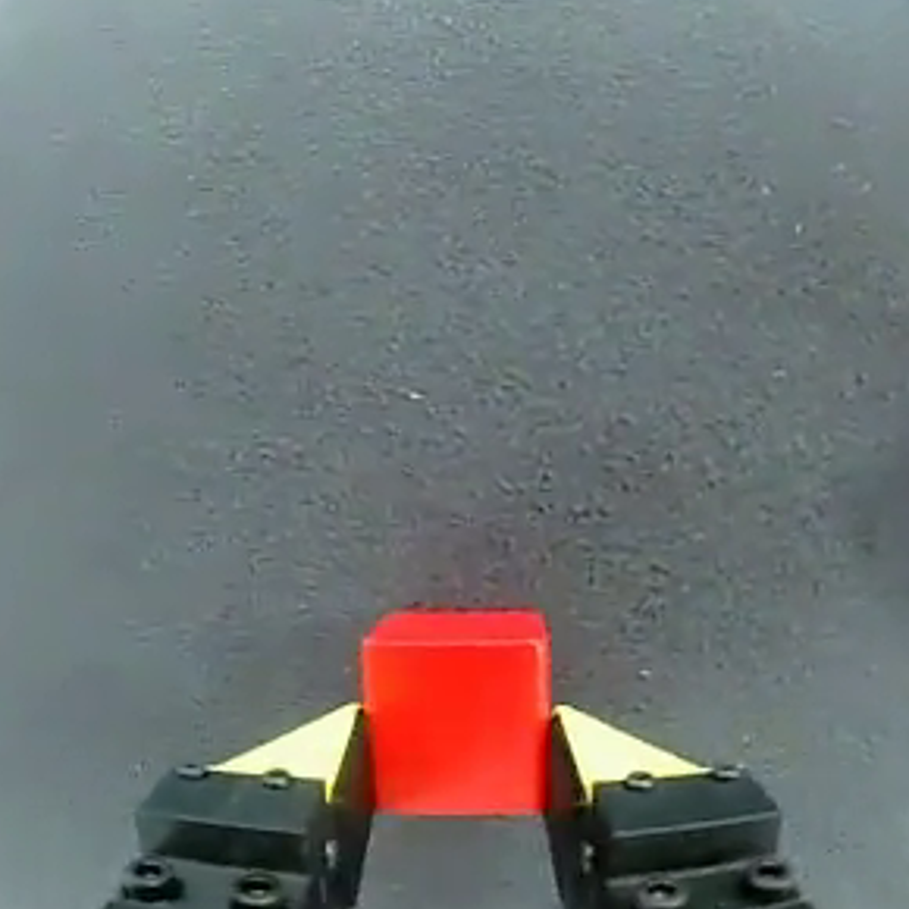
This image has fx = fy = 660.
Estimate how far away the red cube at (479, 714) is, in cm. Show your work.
Actual size ≈ 2.8 cm
Edges: (368, 714), (550, 714)
Apparent size = 550 - 368 = 182 px
Depth = focal length × actual size / apparent size = 660 × 2.8 / 182 = 10.2 cm
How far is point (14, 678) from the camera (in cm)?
13.7
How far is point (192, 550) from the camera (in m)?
0.135
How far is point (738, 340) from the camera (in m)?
0.128
